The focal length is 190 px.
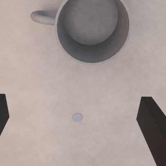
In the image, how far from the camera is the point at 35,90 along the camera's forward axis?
359 mm

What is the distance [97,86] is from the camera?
35.5 centimetres

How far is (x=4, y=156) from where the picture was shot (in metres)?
0.446

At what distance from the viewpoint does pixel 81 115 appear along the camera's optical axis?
15.12 inches

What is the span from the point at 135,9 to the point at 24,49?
7.58 inches

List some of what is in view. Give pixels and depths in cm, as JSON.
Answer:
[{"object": "coin", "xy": [77, 117], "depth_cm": 38.7}, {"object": "mug", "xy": [90, 25], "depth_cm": 29.7}]

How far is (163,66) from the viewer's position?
33.6 centimetres

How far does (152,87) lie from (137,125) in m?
0.093

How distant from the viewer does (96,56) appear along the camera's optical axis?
0.261 meters

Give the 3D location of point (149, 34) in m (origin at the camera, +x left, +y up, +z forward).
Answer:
(-0.108, 0.080, 0.308)

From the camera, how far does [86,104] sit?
1.227 ft

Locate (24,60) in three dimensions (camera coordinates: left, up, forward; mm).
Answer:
(105, 41, 329)

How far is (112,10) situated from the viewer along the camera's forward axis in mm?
287
